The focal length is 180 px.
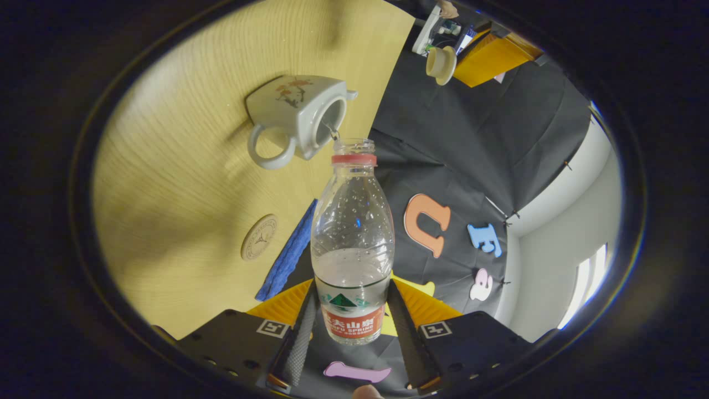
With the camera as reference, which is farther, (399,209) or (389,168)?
(389,168)

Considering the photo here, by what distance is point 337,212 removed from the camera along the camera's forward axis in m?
0.112

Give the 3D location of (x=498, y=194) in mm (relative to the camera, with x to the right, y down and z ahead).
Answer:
(1271, -92, 1212)

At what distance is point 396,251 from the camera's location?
2.501ft

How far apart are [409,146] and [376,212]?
1.172 metres

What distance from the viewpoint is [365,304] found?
0.113m

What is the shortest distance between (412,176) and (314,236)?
3.238 ft

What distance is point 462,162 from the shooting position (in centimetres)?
108.7

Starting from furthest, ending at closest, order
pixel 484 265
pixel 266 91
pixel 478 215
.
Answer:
pixel 478 215 → pixel 484 265 → pixel 266 91

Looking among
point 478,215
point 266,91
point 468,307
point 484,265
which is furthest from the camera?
point 478,215

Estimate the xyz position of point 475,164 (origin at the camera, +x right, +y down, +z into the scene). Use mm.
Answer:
(864, -319, 1046)

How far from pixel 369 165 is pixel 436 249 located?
90.1 centimetres

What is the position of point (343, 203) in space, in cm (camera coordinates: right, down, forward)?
(-0.8, 0.0, 11.3)

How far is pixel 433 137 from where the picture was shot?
1006 millimetres

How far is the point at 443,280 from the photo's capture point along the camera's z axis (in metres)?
0.777

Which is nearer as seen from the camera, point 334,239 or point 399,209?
point 334,239

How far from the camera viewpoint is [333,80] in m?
0.115

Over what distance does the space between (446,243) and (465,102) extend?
3.150 feet

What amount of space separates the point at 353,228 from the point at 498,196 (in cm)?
170.5

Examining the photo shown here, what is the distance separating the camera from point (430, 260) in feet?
2.655

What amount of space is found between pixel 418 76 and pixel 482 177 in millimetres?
956

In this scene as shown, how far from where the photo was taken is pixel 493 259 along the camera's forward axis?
1.006m

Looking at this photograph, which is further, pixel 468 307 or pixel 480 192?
pixel 480 192
